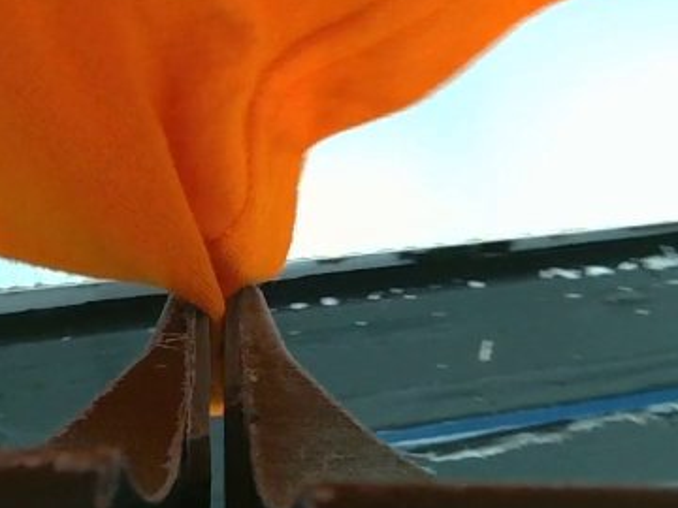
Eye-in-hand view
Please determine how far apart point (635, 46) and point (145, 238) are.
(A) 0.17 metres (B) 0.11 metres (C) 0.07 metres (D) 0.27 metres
B
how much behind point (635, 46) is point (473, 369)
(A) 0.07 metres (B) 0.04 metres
A
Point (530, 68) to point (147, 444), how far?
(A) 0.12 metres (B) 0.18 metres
A
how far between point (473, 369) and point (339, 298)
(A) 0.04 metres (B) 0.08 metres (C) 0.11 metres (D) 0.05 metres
D
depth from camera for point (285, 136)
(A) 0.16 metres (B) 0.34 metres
A
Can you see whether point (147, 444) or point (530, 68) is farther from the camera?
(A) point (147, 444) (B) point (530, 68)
B
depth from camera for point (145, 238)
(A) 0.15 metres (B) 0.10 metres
A
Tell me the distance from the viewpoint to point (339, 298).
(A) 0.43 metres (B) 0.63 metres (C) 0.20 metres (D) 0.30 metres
C
